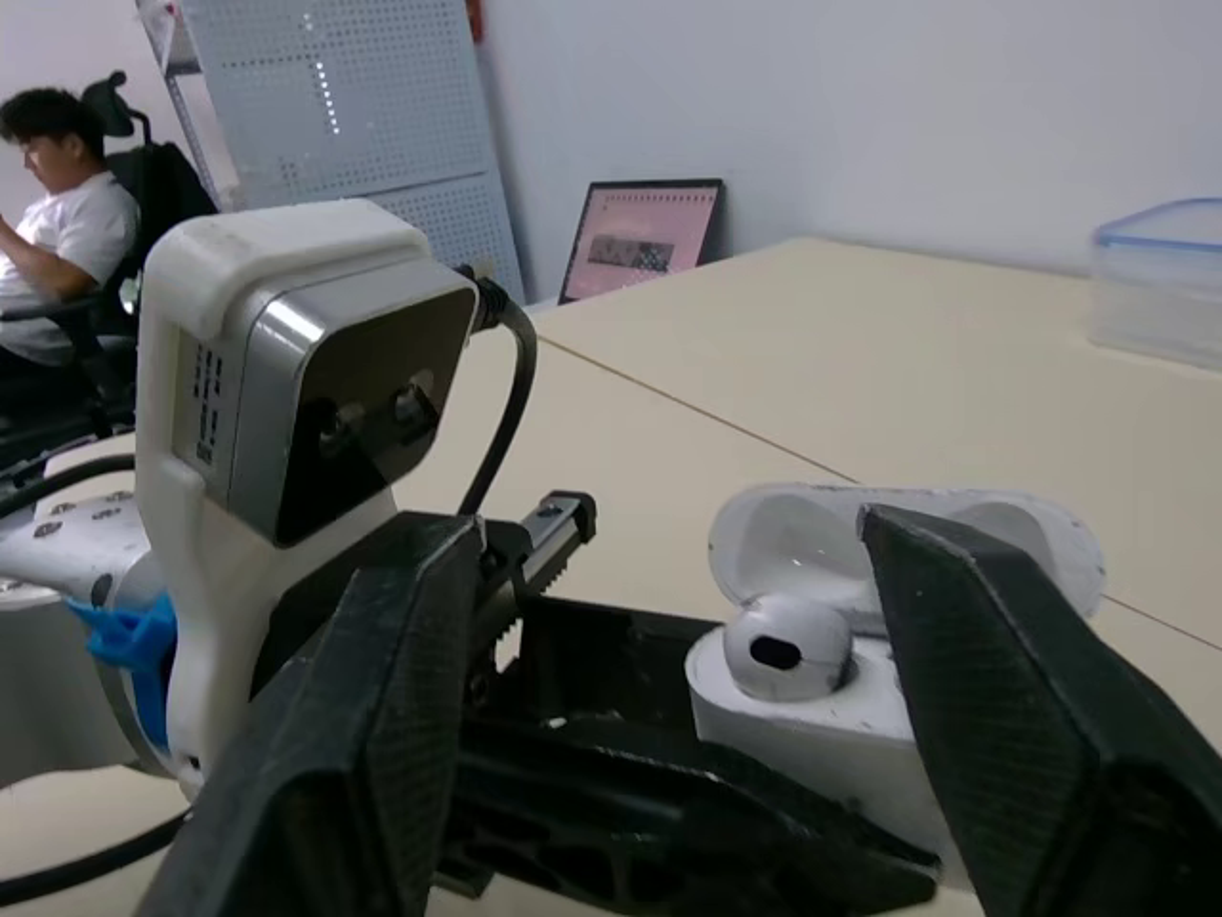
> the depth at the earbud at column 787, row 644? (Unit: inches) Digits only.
3.8
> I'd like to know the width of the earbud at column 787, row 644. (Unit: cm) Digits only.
1.6
